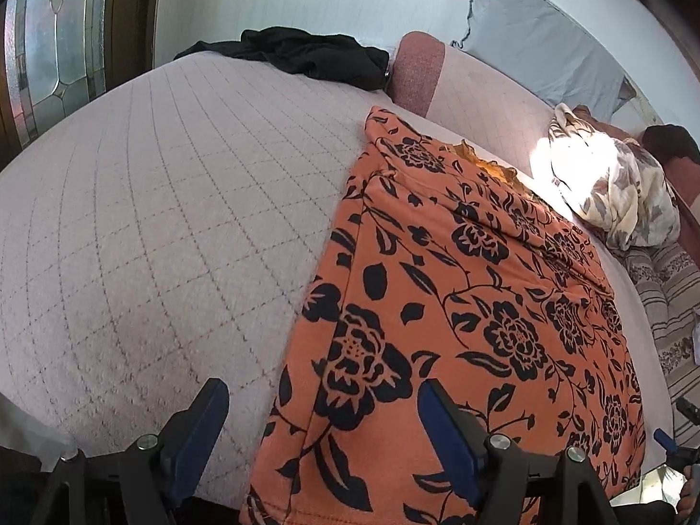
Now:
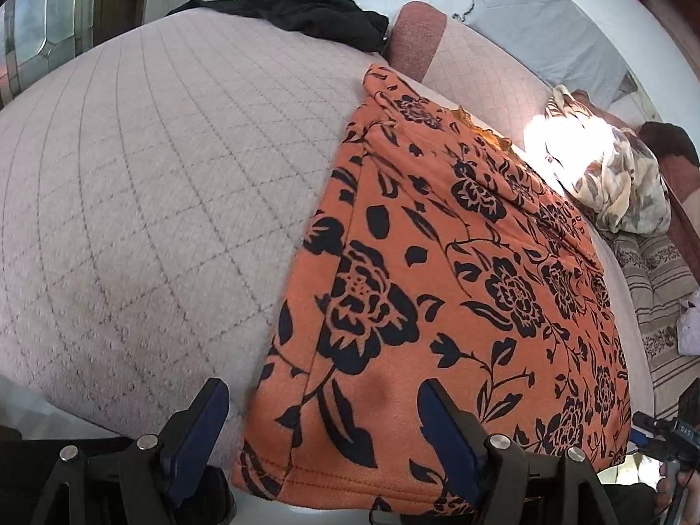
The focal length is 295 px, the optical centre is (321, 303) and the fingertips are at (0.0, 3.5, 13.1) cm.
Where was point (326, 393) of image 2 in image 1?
[323, 447]
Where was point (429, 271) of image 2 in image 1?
[426, 327]
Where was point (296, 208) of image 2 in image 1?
[297, 274]
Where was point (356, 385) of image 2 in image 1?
[351, 439]
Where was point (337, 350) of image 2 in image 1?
[333, 409]
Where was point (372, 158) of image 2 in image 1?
[371, 214]
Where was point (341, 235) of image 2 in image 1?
[337, 300]
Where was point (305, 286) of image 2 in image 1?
[303, 352]
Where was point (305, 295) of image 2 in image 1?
[303, 361]
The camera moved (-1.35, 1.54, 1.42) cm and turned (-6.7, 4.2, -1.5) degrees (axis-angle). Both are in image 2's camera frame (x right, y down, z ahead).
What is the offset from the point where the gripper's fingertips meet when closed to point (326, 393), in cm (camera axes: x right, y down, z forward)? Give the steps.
In image 1: (323, 447)
Lens distortion: small
Without the rotation = (323, 447) rotated by (6.7, -4.2, 1.5) degrees = (299, 406)
Parallax in x = 299 − 326 = -27 px
Pixels from centre = 299 − 321 = -22 px
Depth = (focal length × move right − pixels from centre × move ahead) ÷ parallax = (295 × (-1.35) − (-22) × 1.42) ÷ (-27) = (-398.25 − (-31.24)) ÷ (-27) = -367.01 ÷ (-27) = 13.6 cm
Right of the camera ≈ 0.3 cm
Down from the camera ≈ 4.3 cm
From the fingertips = (right, down, depth) − fingertips = (0.3, 4.3, 13.6) − (0.0, 3.5, 13.1) = (0.3, 0.8, 0.5) cm
Between the fingers? yes
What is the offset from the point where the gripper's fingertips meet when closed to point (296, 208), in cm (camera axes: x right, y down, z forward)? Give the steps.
In image 1: (297, 274)
Lens distortion: too large to triangulate
Depth by eye ≈ 17.1 cm
Right of the camera ≈ -1.5 cm
Down from the camera ≈ -5.7 cm
From the fingertips = (right, down, depth) − fingertips = (-1.5, -5.7, 17.1) − (0.0, 3.5, 13.1) = (-1.5, -9.2, 4.0) cm
Between the fingers? no
